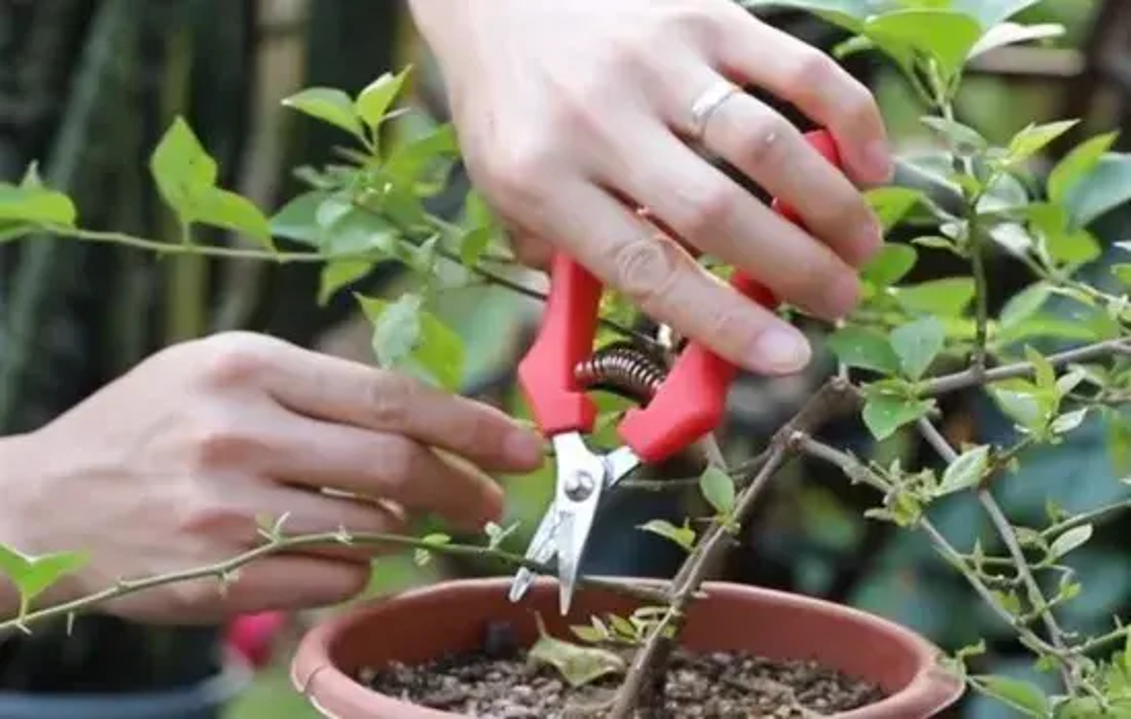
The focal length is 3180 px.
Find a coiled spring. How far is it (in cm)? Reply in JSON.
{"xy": [622, 372], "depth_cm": 94.4}
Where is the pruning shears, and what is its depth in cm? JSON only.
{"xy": [638, 426], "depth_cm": 92.7}
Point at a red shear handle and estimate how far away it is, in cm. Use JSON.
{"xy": [698, 372], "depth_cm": 92.3}
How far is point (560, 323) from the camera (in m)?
0.956
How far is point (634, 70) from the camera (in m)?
0.913
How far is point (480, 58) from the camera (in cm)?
97.6
